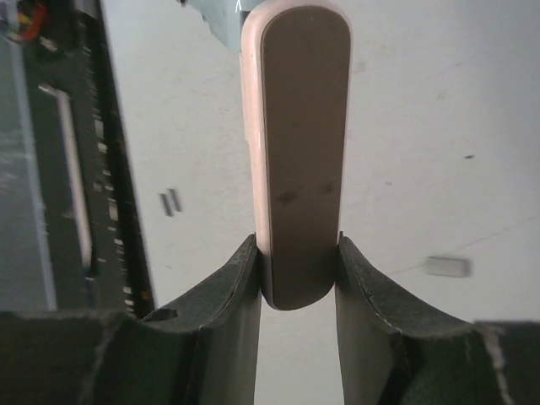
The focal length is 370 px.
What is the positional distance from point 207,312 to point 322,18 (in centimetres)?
7.0

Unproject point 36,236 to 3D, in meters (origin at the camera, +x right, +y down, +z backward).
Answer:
(-0.290, 0.043, -0.481)

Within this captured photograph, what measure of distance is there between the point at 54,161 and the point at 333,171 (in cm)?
46.2

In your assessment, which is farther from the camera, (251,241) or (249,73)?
(251,241)

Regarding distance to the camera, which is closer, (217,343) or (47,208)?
(217,343)

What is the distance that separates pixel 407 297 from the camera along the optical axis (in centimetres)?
8.3

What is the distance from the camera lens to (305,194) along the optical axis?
0.356 feet

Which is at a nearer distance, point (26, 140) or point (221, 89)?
point (221, 89)

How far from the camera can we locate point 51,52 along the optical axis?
1.568 ft

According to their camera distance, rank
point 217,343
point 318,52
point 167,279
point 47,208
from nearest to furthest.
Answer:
point 217,343, point 318,52, point 167,279, point 47,208

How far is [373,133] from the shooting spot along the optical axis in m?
0.291

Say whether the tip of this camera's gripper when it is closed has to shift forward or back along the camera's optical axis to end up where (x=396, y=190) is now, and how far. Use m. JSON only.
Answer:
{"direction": "forward", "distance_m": 0.132}

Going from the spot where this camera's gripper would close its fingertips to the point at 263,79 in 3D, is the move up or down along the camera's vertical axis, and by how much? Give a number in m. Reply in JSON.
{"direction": "up", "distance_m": 0.046}

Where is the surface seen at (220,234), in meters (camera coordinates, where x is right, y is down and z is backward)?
(-0.047, 0.031, -0.357)

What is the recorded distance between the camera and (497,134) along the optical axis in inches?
9.77

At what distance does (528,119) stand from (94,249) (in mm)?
443

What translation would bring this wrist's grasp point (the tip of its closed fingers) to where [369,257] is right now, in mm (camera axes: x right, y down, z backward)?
(68, 28, -140)

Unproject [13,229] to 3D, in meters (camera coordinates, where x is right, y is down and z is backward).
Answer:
(-0.332, 0.036, -0.503)

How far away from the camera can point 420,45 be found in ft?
0.904

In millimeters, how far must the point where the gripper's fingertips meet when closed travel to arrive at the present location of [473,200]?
174

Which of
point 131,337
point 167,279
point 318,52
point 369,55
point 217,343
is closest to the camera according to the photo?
point 131,337

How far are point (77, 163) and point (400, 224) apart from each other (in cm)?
38.0

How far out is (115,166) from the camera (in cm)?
43.3

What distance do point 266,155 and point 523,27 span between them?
0.845ft

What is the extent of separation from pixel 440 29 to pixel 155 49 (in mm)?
290

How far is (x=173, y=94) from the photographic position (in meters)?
0.391

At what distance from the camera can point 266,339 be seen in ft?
1.085
